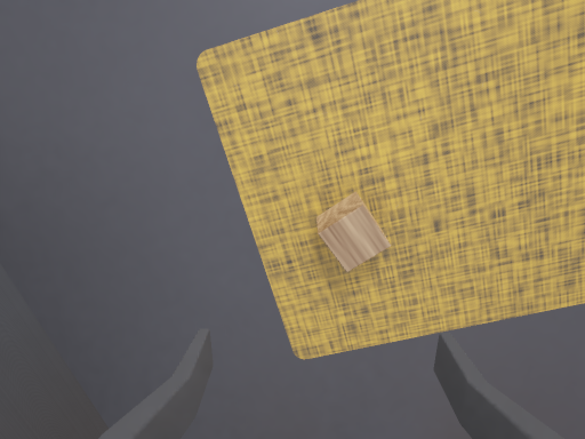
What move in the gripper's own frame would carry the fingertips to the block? Right 0.023 m, up 0.010 m, forward 0.100 m.
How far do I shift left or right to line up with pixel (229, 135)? Left 0.059 m.
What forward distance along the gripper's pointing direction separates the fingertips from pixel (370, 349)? About 0.136 m.
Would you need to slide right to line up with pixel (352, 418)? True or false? True.
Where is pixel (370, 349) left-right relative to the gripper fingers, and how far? Right 0.051 m.
